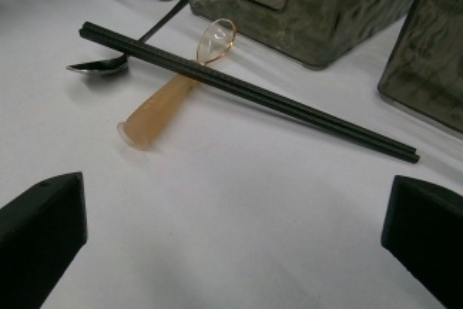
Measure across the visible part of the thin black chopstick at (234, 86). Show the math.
Physical size ≈ 23.2 cm
Edges: (82, 28), (417, 157)
Apparent size = √((417 − 82)² + (157 − 28)²) = 359 px
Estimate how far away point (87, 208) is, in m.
0.160
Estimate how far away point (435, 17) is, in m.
0.148
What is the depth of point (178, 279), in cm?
13.2
